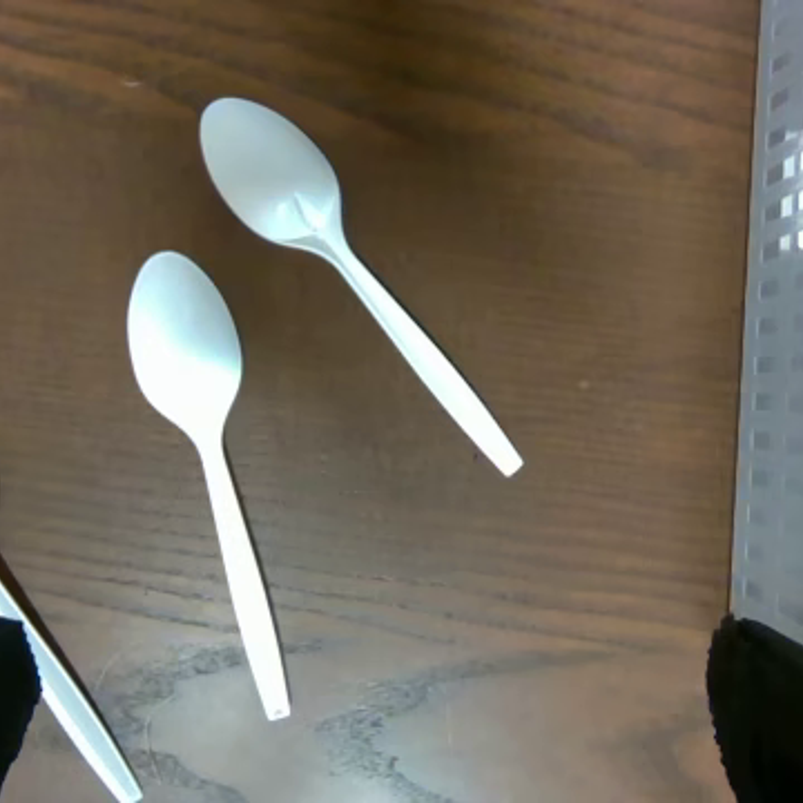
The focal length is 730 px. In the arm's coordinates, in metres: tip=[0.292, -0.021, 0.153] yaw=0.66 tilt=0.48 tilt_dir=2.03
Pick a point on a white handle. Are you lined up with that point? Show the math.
White handle: at (235, 545)
Spot straight below the gripper: (313, 503)
Gap right in the image ≈ -0.027 m
Gap up in the image ≈ -0.014 m
Image right, in the arm's axes = (cos(yaw), sin(yaw)) = (cos(0.66), sin(0.66)) = (0.790, 0.613)
Image up, in the arm's axes = (-sin(yaw), cos(yaw)) = (-0.613, 0.790)
Move = gap right × image right + gap up × image up = -0.027 × (0.790, 0.613) + (-0.014) × (-0.613, 0.790) = (-0.013, -0.028) m
Goal = tip + move = (0.292, -0.021) + (-0.013, -0.028) = (0.279, -0.049) m
Distance to move = √((-0.013)² + (-0.028)²) = 0.031 m
Lined up (within 0.02 m)? 0.031 ≥ 0.02, so no
